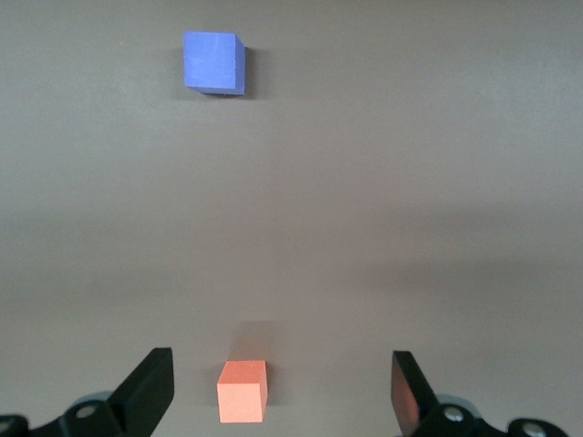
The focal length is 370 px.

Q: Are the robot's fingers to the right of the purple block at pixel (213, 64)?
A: Yep.
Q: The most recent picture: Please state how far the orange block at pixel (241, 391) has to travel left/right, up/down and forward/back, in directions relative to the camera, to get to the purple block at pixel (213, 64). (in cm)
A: left: 1.5, then up: 41.6, then back: 9.7
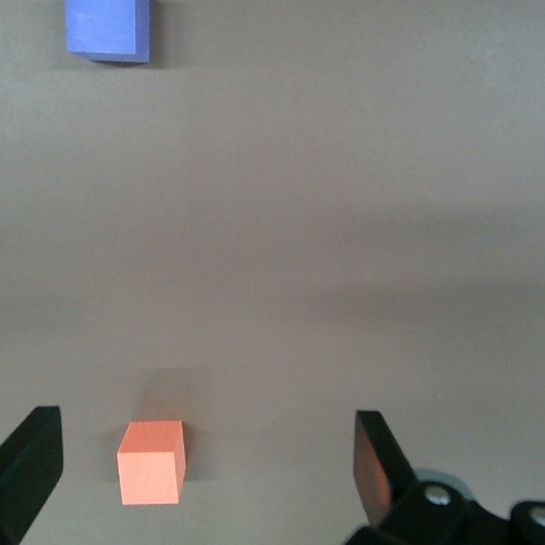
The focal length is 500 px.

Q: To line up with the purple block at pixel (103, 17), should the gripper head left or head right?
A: left
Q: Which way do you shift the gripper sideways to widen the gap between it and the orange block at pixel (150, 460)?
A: right
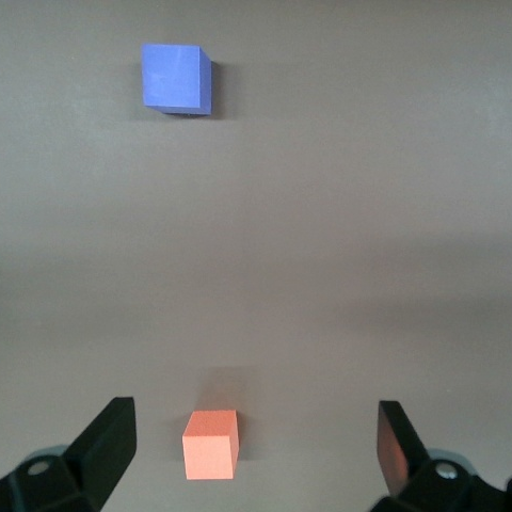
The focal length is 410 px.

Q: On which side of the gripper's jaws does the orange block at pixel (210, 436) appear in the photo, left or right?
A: left
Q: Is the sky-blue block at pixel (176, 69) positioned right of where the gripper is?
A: Nope.
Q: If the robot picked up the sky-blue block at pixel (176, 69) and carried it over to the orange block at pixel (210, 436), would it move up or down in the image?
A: down
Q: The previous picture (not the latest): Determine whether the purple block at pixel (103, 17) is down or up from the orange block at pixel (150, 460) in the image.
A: up
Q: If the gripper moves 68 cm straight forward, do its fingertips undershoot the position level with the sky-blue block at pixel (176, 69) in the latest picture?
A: Nope.
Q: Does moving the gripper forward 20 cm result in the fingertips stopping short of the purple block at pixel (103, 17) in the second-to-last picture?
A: Yep.
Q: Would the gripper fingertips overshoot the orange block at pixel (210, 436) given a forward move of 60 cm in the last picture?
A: Yep.
